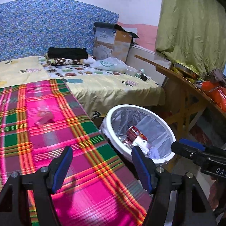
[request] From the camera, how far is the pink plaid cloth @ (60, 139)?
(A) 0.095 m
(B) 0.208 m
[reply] (B)
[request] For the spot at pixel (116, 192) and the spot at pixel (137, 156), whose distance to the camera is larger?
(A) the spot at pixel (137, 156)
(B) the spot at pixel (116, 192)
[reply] (B)
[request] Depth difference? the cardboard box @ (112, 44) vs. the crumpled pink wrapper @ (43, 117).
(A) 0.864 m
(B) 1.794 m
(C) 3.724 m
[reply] (A)
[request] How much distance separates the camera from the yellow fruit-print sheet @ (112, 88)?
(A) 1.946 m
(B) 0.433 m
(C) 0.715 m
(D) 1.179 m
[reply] (C)
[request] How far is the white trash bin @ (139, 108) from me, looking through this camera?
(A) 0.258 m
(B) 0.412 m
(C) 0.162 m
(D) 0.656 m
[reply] (B)
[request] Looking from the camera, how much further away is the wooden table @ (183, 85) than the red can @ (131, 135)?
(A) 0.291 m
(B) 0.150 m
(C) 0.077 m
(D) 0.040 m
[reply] (B)
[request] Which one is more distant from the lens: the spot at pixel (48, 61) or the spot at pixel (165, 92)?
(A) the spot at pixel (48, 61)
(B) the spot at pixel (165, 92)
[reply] (B)
